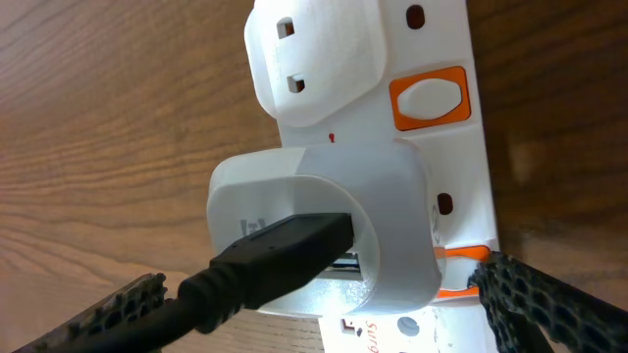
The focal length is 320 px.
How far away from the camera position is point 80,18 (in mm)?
203

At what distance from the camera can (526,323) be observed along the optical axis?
8.1 cm

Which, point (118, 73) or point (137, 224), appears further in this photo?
point (137, 224)

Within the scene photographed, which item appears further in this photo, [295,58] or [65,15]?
[65,15]

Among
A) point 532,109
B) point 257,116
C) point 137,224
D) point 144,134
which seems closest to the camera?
point 532,109

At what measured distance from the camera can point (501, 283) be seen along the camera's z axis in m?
0.08

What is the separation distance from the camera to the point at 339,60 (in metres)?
0.10

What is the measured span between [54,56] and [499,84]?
0.28m

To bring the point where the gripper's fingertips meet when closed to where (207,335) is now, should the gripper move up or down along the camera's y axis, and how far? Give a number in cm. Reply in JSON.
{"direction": "down", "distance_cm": 7.0}

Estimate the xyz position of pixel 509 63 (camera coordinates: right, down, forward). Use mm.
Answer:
(64, -36, 101)

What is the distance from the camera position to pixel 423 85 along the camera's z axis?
9.2cm

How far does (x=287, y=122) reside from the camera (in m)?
0.11

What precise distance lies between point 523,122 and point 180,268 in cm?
20.0

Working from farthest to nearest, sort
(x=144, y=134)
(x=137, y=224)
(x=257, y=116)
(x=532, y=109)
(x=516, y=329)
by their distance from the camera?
(x=137, y=224)
(x=144, y=134)
(x=257, y=116)
(x=532, y=109)
(x=516, y=329)

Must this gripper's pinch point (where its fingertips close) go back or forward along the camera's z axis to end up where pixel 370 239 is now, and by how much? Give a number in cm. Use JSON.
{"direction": "back", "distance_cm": 2.2}

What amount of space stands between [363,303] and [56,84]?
0.27 metres

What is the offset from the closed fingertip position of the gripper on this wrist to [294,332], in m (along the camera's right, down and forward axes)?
(-0.009, 0.050, 0.076)

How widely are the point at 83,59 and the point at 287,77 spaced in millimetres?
181

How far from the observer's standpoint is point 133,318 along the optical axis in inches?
3.21

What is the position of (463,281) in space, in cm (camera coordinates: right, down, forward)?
(4.8, 3.3, 9.9)

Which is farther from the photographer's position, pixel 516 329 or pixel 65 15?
pixel 65 15

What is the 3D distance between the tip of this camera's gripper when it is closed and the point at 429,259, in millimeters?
38

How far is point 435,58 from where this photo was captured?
91 mm

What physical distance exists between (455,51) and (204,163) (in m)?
0.14

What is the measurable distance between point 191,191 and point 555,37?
0.580 ft

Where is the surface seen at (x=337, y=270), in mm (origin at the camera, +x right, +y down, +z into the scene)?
(6, 24, 79)

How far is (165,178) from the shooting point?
0.19 m
